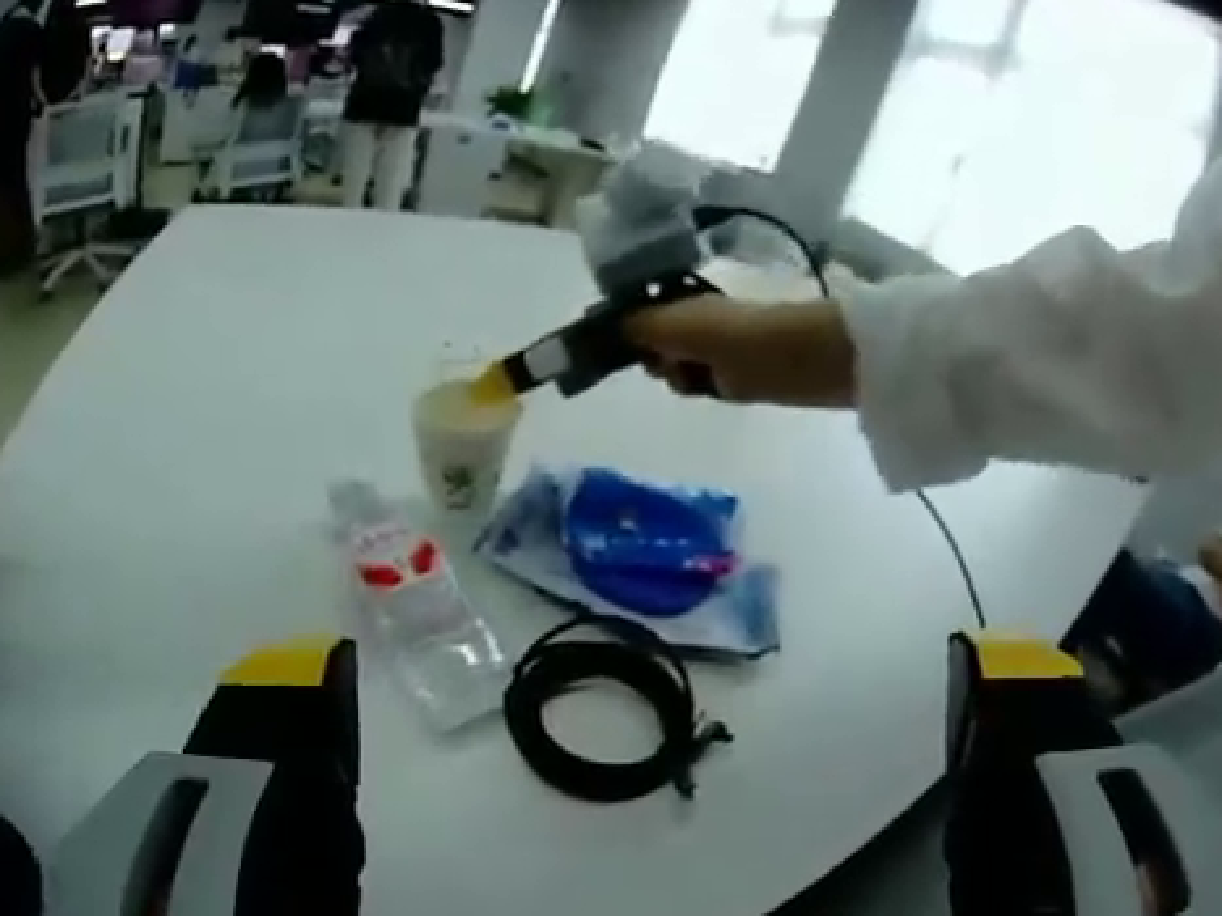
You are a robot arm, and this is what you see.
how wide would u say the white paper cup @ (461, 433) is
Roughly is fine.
Roughly 0.06 m
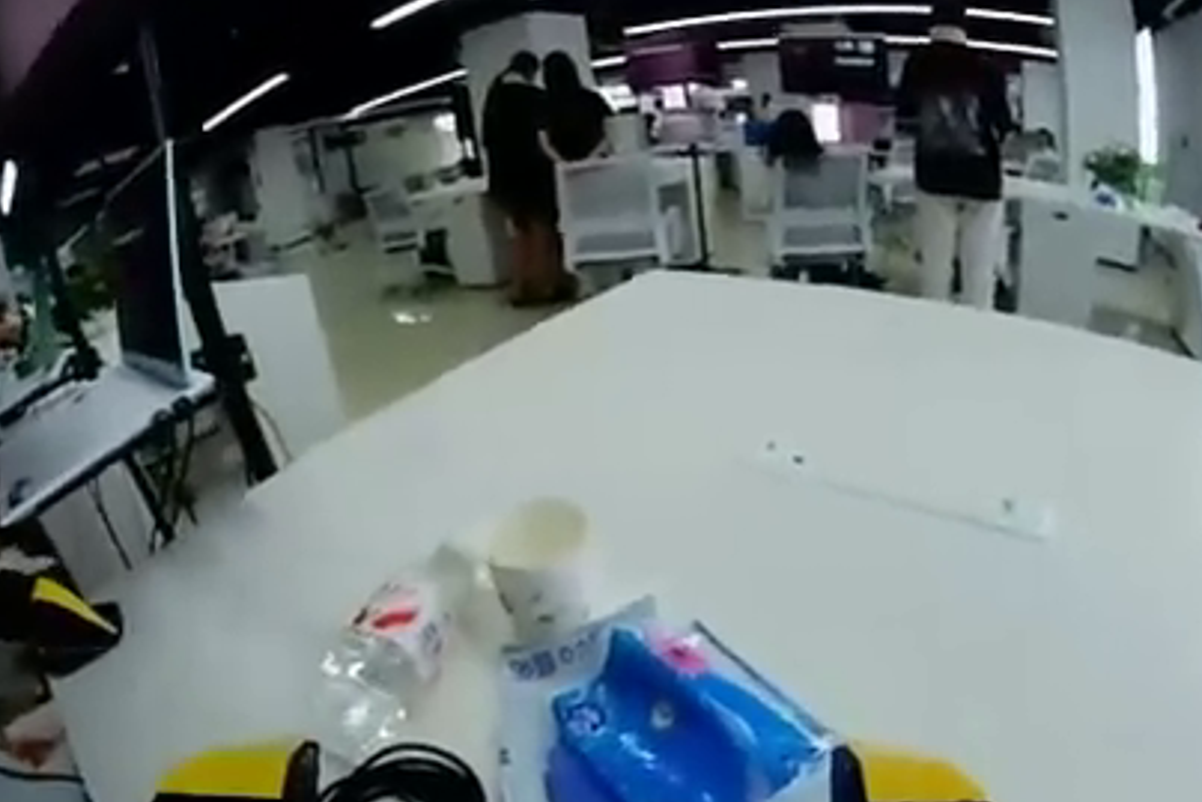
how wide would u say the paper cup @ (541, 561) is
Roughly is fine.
Roughly 0.06 m
